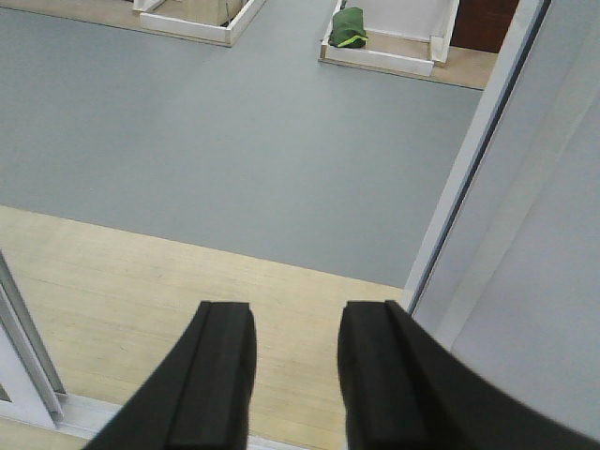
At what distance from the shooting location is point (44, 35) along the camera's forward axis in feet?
8.199

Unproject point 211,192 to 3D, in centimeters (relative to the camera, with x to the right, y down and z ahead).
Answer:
(-30.7, -5.8, 165.8)

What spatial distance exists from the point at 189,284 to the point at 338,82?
1472mm

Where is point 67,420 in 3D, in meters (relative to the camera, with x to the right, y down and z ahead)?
(-0.489, 0.452, 0.998)

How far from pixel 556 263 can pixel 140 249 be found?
119.4cm

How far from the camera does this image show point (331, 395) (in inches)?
44.36

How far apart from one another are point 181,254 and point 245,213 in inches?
10.92

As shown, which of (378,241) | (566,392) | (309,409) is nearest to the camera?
(566,392)

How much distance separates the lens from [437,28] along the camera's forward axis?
281.8cm

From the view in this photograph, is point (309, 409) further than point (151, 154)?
No

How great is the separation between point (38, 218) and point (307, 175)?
0.918 m

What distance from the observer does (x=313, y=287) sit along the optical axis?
53.79 inches

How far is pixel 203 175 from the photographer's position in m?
1.727

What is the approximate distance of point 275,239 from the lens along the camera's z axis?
59.53 inches

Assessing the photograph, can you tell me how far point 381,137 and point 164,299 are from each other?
3.907ft

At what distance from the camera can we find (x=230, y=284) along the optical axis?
134.4 centimetres

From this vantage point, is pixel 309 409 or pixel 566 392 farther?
pixel 309 409

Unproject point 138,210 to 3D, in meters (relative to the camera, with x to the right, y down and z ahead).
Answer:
(-0.530, 0.006, 1.555)

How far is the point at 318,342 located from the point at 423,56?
2.023 metres

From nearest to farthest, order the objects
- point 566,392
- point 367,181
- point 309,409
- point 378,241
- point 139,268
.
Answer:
point 566,392, point 309,409, point 139,268, point 378,241, point 367,181

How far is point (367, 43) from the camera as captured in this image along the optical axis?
274.0 centimetres

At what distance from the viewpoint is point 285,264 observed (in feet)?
4.683

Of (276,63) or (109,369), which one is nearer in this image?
(109,369)
